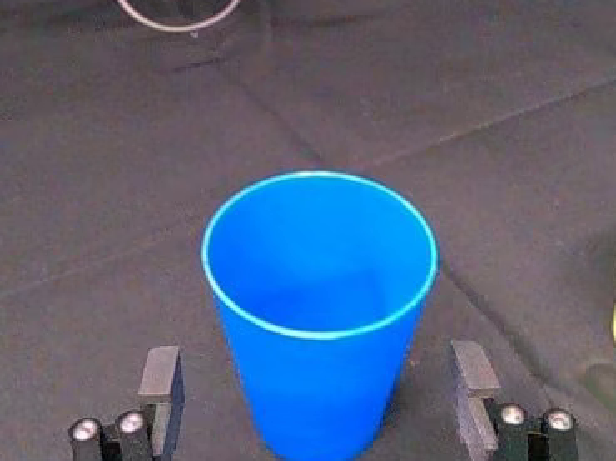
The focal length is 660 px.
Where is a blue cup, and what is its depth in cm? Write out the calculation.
Position in the image: (320, 260)
Opposite edges: (294, 174), (375, 433)
Size in pixels = √((375 − 294)² + (433 − 174)²) = 271 px
Physical size ≈ 8.6 cm
Distance = focal length × physical size / size in pixels = 660 × 8.6 / 271 = 20.9 cm
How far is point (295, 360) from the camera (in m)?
0.164
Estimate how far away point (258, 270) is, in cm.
21.3
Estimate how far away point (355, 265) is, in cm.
21.7
